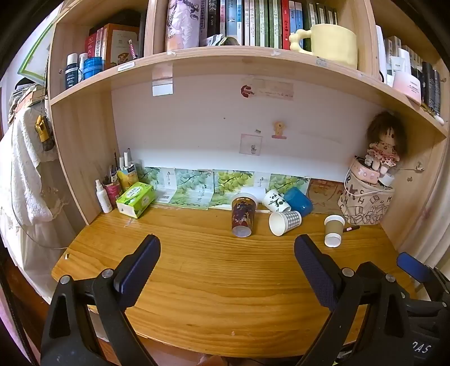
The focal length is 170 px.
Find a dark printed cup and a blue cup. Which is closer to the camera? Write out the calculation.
Dark printed cup: pixel (243, 215), depth: about 48.0 cm
Blue cup: pixel (299, 201), depth: about 55.4 cm
Compare the depths: 48.0 < 55.4
Answer: dark printed cup
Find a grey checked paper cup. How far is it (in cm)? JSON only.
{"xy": [285, 221], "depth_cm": 45.5}
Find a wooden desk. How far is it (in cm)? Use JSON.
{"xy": [214, 276], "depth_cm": 37.5}
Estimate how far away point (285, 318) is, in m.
0.274
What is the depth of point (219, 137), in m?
0.567
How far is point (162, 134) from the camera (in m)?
0.583
